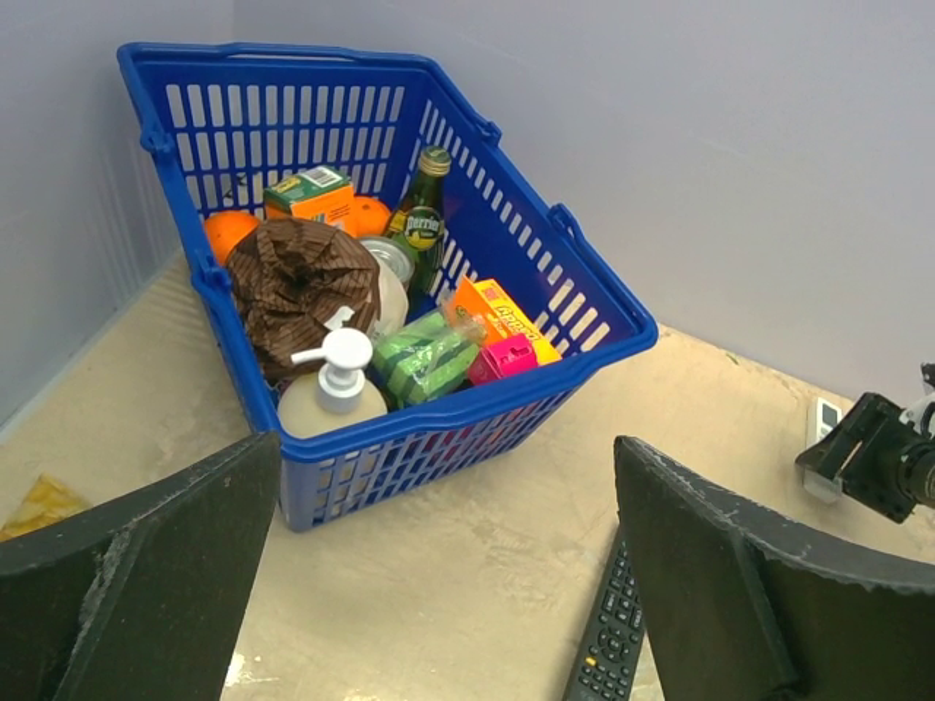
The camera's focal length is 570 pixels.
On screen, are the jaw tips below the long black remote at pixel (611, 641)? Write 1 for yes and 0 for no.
0
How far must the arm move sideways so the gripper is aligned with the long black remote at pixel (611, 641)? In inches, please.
4.6 inches to the right
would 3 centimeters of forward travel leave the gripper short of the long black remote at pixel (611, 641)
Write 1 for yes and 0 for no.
1
